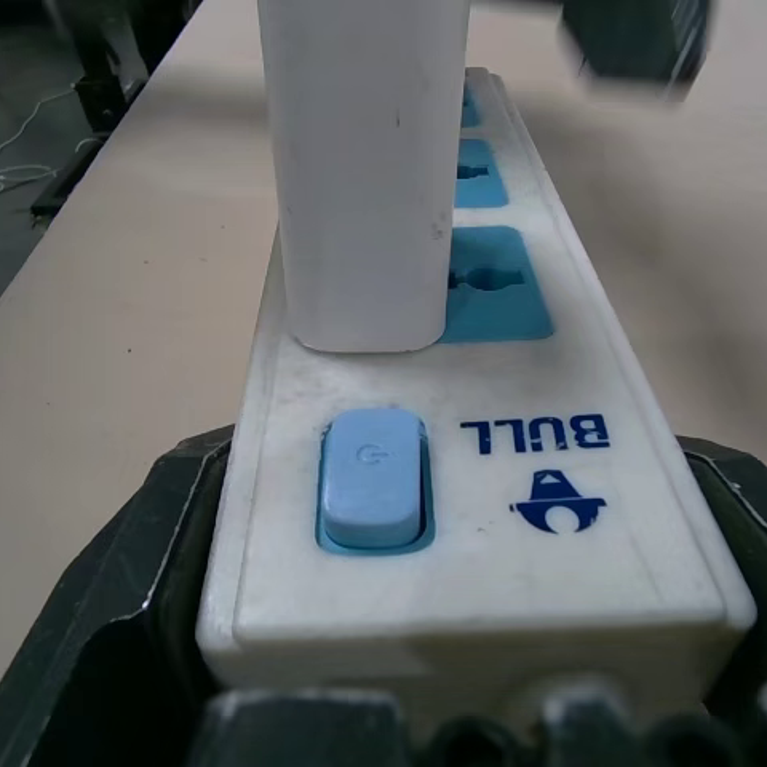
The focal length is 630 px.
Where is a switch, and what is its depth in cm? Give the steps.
Location: (373, 478)
Opposite edges: (321, 478), (421, 478)
Apparent size = 421 - 321 = 100 px
True size ~ 1.1 cm
Distance from the camera = focal length * true size / apparent size = 630 * 1.1 / 100 = 6.9 cm
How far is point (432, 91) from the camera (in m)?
0.068
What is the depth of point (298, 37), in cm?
6.4
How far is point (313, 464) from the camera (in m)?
0.073
